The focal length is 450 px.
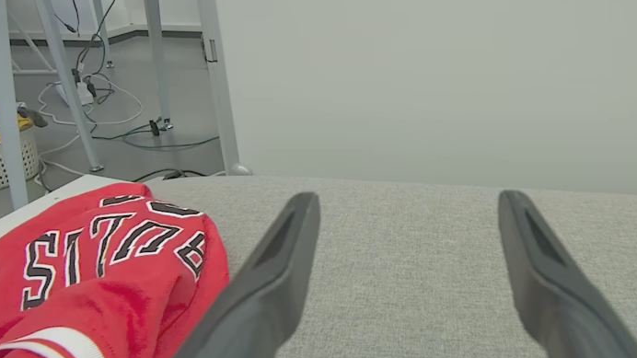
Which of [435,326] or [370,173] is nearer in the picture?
[435,326]

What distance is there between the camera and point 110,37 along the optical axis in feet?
10.252

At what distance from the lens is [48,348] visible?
22.5cm

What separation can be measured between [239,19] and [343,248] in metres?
0.464

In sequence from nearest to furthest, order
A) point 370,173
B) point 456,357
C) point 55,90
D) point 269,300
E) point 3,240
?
point 269,300, point 456,357, point 3,240, point 370,173, point 55,90

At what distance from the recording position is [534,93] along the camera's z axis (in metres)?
0.615

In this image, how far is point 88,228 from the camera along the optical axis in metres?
0.327

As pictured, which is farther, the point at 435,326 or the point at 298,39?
the point at 298,39

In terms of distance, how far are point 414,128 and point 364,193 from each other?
268 mm

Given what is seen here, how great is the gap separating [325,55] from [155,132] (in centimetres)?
117.8

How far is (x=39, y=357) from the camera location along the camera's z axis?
0.728 ft

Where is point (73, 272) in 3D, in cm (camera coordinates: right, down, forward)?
(-15.4, 6.0, 31.0)

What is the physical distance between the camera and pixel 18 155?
1.101 m

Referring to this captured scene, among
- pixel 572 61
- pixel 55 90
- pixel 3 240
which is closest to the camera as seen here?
pixel 3 240

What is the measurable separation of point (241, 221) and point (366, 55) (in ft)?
1.166

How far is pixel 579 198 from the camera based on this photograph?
432mm

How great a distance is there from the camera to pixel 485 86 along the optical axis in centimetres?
63.1

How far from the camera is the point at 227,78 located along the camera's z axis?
2.465ft

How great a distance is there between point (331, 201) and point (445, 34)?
0.325 metres

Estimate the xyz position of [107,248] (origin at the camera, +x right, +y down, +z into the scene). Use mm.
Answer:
(-129, 43, 300)

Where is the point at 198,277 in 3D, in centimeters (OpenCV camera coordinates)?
(-7.4, 6.2, 29.8)

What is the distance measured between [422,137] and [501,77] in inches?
5.92

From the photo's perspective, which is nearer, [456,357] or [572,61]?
[456,357]
